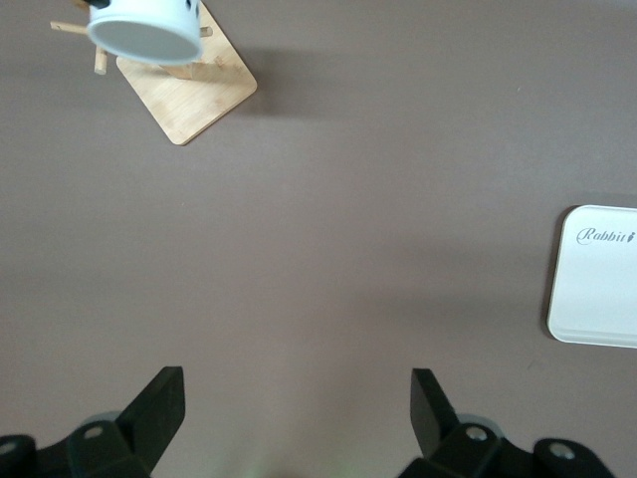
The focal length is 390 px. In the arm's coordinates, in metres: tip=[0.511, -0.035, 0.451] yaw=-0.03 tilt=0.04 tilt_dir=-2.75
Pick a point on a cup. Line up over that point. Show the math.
Cup: at (155, 32)
Spot straight below the gripper: (325, 252)
Gap right in the picture ≈ -0.139 m
Gap up in the picture ≈ 0.230 m
Picture right, in the arm's axes = (cos(yaw), sin(yaw)) = (cos(-0.03), sin(-0.03)) = (1.000, -0.030)
Picture up, in the arm's axes = (-sin(yaw), cos(yaw)) = (0.030, 1.000)
Move = gap right × picture right + gap up × picture up = -0.139 × (1.000, -0.030) + 0.230 × (0.030, 1.000) = (-0.132, 0.234) m
Target = tip + move = (0.511, -0.035) + (-0.132, 0.234) = (0.379, 0.199) m
Length of the move = √((-0.132)² + 0.234²) = 0.269 m
Already lined up (within 0.02 m)? 0.269 ≥ 0.02, so no
